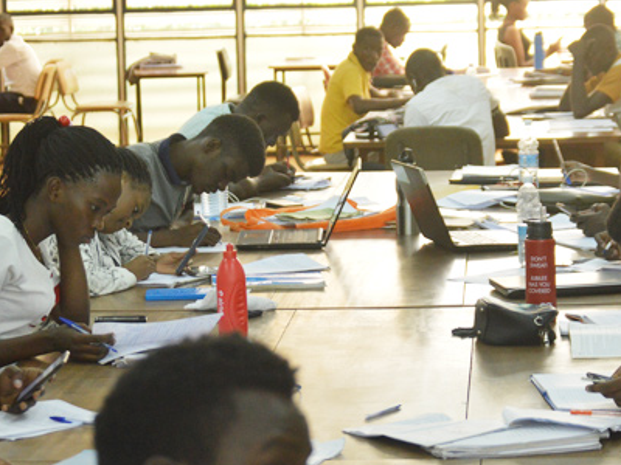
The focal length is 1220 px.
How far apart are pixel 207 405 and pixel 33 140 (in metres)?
1.93

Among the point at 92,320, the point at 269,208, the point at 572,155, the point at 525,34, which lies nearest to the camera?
the point at 92,320

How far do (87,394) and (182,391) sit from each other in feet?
3.88

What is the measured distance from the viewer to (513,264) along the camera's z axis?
11.1 feet

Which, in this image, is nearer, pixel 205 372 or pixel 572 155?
pixel 205 372

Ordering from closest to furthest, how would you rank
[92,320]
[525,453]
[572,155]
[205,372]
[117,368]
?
1. [205,372]
2. [525,453]
3. [117,368]
4. [92,320]
5. [572,155]

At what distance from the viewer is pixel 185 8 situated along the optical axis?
37.5 feet

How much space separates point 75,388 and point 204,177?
188 cm

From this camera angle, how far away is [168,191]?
417 cm

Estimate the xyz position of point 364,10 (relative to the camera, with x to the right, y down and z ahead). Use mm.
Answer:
(499, -2077, 11385)

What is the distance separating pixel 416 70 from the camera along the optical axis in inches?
289

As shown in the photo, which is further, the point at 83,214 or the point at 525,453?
the point at 83,214

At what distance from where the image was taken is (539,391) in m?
2.18

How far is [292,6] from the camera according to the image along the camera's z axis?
11.4 m

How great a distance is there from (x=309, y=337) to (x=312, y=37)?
901 centimetres

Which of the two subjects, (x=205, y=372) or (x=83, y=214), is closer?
(x=205, y=372)

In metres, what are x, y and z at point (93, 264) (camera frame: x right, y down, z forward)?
(-0.59, 0.09, 3.29)

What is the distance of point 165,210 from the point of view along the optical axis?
13.6 feet

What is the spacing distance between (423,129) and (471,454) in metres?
3.80

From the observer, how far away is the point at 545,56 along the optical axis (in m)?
10.2

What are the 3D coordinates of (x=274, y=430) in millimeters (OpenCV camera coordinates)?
(-33, 181, 1114)

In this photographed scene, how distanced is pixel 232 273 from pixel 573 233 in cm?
162

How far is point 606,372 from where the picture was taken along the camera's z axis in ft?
7.52
